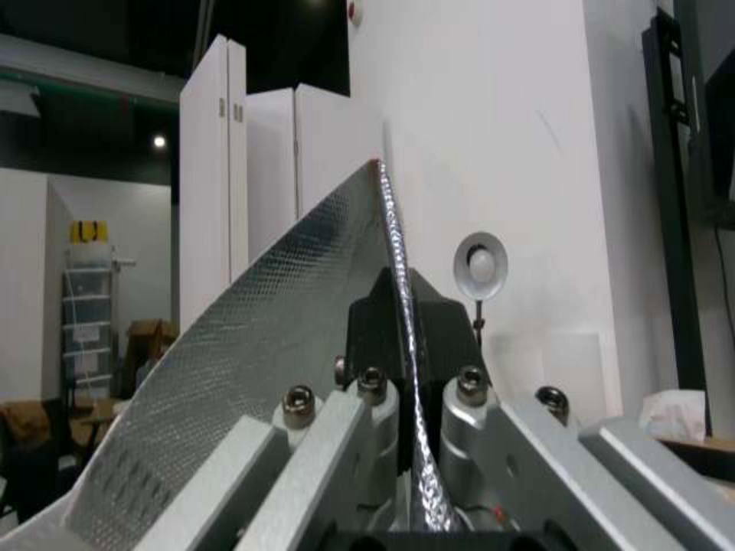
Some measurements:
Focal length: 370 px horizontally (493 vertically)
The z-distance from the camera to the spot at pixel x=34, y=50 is 11.3 feet.
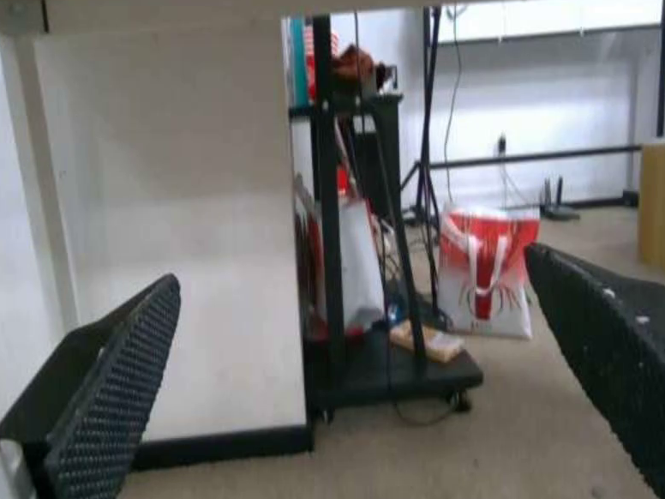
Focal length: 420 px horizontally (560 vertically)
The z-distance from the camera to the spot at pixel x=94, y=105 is 2.6 feet.
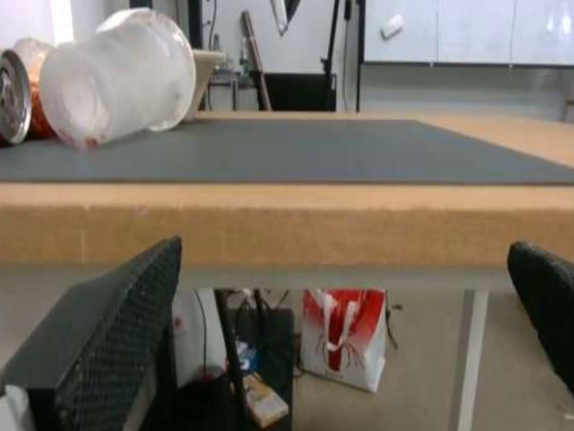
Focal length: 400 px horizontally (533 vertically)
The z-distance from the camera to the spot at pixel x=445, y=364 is 5.0 feet.
